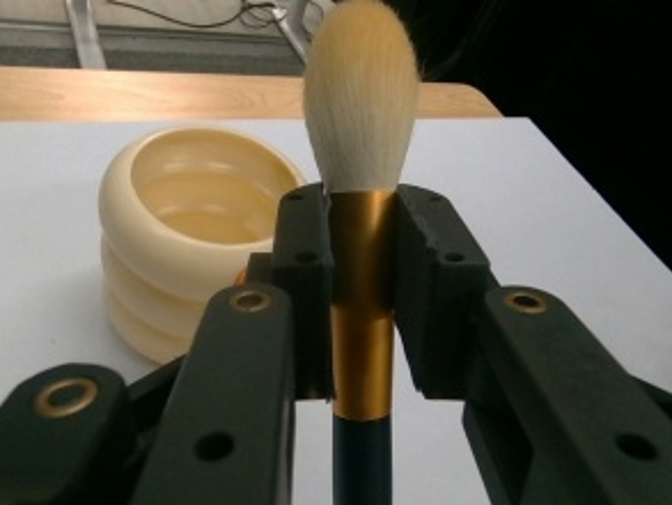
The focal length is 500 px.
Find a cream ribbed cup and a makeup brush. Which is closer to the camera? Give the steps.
Cream ribbed cup: at (196, 184), depth ≈ 27.9 cm
Makeup brush: at (361, 67), depth ≈ 10.0 cm
Compare the depths: 10.0 < 27.9
Closer: makeup brush
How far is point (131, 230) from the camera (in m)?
0.21
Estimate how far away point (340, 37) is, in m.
0.10
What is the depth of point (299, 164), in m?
0.42
